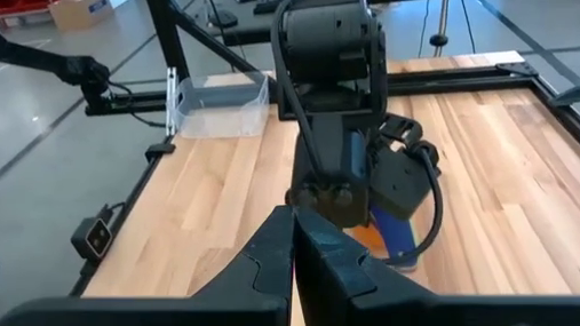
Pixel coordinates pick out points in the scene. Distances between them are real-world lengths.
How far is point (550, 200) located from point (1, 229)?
7.700ft

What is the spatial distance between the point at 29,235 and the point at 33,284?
14.57 inches

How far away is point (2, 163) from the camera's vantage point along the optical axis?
2397 millimetres

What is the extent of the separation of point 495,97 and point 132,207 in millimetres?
724

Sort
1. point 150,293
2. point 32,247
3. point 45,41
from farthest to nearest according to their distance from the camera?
point 45,41, point 32,247, point 150,293

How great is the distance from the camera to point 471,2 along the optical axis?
4105mm

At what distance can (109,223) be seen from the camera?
1.862ft

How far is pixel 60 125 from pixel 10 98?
3.344 ft

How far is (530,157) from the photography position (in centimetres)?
61.9

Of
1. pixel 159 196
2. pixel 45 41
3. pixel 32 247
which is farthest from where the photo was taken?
pixel 45 41

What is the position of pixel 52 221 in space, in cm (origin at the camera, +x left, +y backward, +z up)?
(127.1, -187.8, -31.2)

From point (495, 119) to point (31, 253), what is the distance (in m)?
1.994

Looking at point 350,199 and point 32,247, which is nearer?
point 350,199

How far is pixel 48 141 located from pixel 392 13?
130.53 inches

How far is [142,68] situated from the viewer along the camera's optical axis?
3.470 meters

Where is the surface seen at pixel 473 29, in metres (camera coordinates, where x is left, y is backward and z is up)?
(-1.683, -3.539, 1.240)

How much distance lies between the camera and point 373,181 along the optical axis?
354 mm

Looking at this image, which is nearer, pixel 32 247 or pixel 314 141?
pixel 314 141

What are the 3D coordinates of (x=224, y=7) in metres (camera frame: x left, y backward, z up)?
(0.234, -1.293, 0.554)

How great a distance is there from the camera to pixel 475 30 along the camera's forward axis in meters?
3.509

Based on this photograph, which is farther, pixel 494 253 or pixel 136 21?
pixel 136 21

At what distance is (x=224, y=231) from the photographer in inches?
21.62

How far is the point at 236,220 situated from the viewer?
56.4 cm
